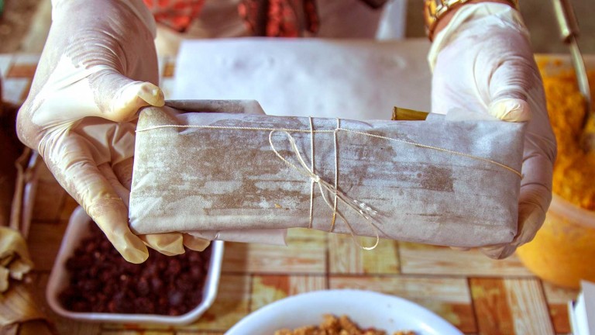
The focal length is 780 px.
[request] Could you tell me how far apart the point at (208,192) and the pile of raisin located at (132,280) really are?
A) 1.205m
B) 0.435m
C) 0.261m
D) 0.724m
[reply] C
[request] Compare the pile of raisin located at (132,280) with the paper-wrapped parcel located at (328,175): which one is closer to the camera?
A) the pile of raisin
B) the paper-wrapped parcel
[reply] B
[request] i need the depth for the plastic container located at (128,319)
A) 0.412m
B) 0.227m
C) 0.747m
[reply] C
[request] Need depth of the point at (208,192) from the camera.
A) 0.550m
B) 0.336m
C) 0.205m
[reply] A
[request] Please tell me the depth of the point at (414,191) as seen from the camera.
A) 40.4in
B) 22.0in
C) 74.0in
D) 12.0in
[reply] B
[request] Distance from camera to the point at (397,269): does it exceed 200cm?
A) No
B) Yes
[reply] A
